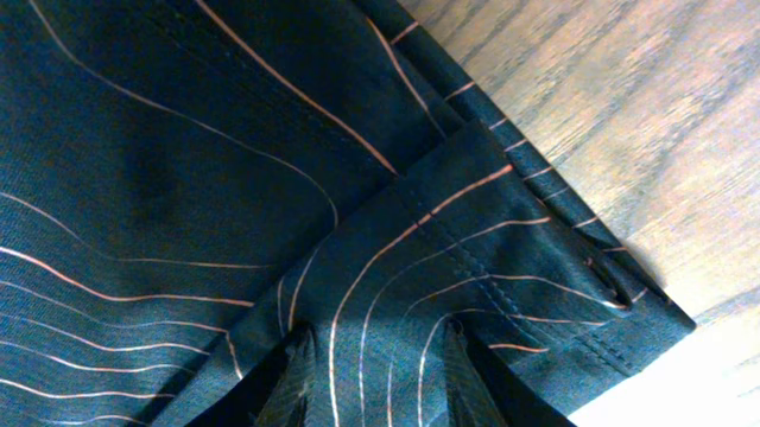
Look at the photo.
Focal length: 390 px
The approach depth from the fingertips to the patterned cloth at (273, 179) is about 10 millimetres.
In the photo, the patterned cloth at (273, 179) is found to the left of the gripper.
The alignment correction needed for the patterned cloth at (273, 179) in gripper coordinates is 23 millimetres left and 42 millimetres up.
